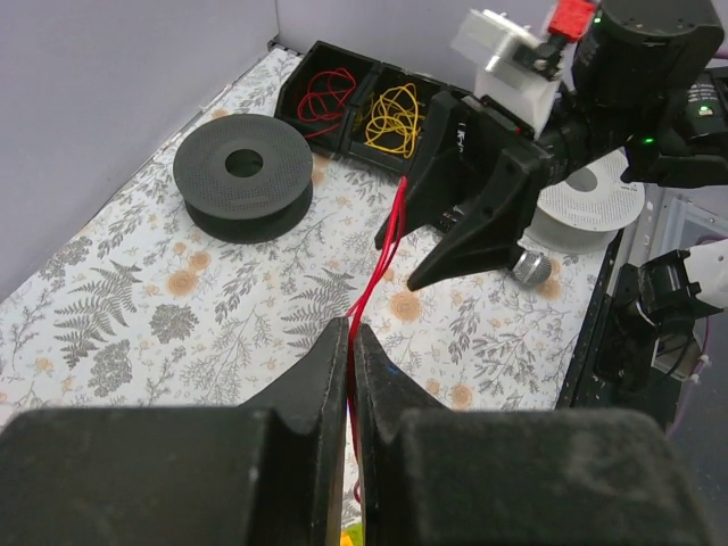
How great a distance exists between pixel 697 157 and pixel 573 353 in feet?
1.229

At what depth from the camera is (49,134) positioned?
1.840 feet

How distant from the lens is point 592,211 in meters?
0.660

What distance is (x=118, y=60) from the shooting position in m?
0.603

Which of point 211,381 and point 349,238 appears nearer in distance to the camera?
point 211,381

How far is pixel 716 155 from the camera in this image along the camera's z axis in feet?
1.002

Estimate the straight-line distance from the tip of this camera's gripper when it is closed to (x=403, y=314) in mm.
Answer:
484

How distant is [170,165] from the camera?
718 mm

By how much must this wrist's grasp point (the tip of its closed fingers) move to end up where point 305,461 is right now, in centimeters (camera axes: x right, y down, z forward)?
(-0.4, 0.1, -10.3)

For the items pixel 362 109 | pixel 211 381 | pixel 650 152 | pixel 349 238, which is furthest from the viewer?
pixel 362 109

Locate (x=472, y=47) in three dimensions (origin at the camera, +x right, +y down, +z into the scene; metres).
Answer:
(0.066, -0.129, 0.249)

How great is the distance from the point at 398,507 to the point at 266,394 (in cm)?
5.2

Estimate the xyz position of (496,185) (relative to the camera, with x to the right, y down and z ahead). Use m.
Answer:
(0.089, -0.057, 0.279)

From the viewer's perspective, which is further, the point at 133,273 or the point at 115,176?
the point at 115,176

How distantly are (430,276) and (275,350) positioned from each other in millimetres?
321

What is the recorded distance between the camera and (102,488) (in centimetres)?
3.0

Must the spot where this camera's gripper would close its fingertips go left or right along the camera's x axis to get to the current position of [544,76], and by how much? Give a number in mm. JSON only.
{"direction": "right", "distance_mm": 108}

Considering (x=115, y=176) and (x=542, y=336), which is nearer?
(x=542, y=336)

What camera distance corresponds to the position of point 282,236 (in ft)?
2.203

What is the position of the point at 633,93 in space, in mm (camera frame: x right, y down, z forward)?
(176, -116, 279)

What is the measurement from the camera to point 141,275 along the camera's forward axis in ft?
2.039

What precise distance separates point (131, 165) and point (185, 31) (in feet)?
0.740

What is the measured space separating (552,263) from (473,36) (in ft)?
1.691

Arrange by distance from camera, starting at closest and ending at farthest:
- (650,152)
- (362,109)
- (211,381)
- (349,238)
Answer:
(650,152), (211,381), (349,238), (362,109)

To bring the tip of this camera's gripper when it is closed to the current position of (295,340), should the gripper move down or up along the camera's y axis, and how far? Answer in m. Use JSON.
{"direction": "down", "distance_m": 0.067}

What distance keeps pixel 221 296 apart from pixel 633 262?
63.5cm

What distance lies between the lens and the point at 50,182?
1.944 ft
